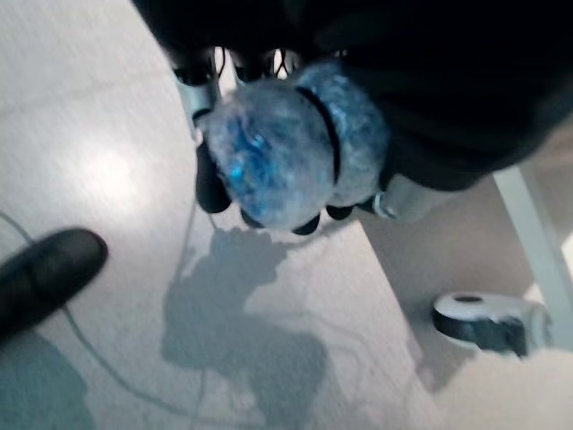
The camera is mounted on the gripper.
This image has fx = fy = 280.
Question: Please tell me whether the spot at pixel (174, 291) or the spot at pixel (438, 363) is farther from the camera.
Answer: The more distant is the spot at pixel (438, 363).

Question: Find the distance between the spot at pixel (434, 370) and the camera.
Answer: The camera is 47.0 cm from the spot at pixel (434, 370).

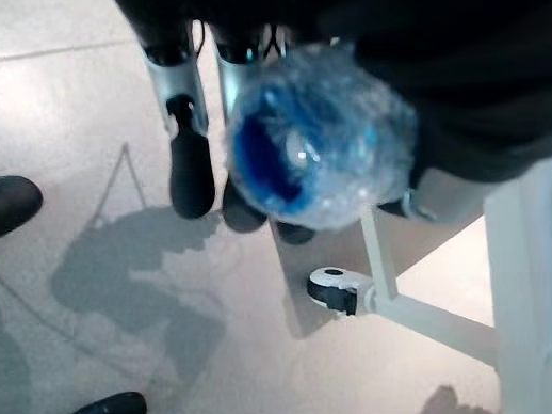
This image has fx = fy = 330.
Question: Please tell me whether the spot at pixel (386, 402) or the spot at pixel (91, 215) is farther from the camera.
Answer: The more distant is the spot at pixel (386, 402).

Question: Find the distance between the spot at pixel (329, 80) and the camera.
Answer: The camera is 7.6 cm from the spot at pixel (329, 80).

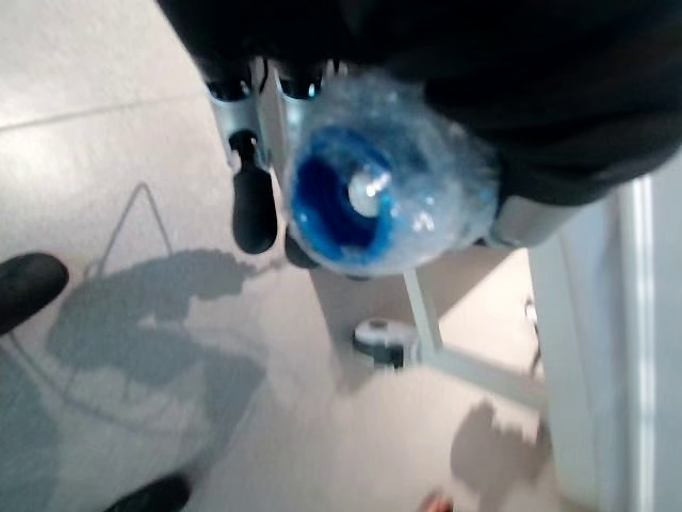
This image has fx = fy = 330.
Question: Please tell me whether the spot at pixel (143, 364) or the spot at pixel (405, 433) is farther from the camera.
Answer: The more distant is the spot at pixel (405, 433).

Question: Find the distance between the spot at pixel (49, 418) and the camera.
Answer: The camera is 44.6 cm from the spot at pixel (49, 418).

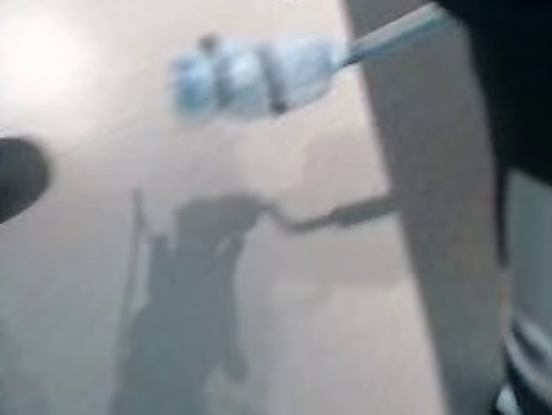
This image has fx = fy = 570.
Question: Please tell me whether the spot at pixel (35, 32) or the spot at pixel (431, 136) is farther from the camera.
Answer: The more distant is the spot at pixel (431, 136).

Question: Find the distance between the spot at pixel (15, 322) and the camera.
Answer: The camera is 51.5 cm from the spot at pixel (15, 322).

